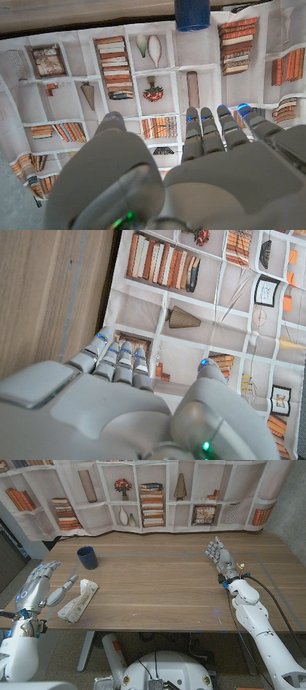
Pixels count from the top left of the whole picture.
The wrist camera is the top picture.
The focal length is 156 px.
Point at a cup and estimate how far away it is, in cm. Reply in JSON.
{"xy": [193, 5], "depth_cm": 33.2}
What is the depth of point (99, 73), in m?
0.726
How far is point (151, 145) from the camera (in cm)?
83.8
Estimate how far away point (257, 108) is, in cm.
73.4
